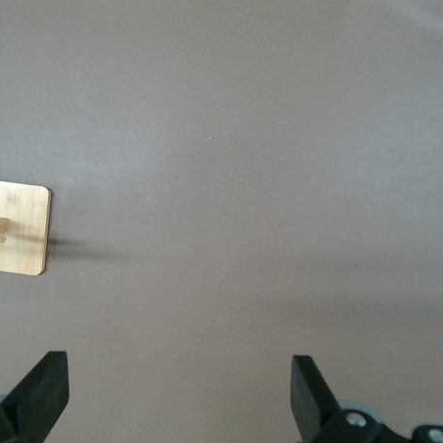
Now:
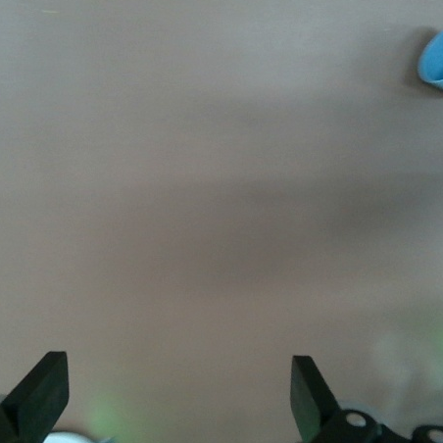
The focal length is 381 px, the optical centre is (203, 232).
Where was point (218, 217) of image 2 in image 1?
[321, 281]
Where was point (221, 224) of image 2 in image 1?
[324, 288]
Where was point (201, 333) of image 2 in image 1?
hidden
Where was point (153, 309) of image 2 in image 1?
[265, 360]
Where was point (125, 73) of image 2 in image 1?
[255, 174]
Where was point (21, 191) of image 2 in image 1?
[177, 252]
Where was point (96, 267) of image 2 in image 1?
[223, 316]
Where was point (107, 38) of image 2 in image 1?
[245, 152]
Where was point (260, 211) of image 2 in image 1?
[357, 279]
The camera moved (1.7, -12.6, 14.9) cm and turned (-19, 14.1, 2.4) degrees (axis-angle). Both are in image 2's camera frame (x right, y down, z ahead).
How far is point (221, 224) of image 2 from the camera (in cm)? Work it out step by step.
In image 1: (324, 288)
Lens distortion: small
Without the rotation = (324, 288) rotated by (19, -14.1, -2.4) degrees = (226, 157)
Parallax in y = 157 − 224 = -67 px
Pixels from centre = 157 − 232 = -75 px
Depth = (focal length × move down − pixels from centre × move ahead) / parallax = (381 × (-12.6) − (-75) × 14.9) / (-67) = (-4800.6 − (-1117.5)) / (-67) = -3683.1 / (-67) = 55.0 cm
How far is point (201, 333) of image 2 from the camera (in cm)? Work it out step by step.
In image 1: hidden, so can't triangulate
Depth by eye ≈ 62.8 cm
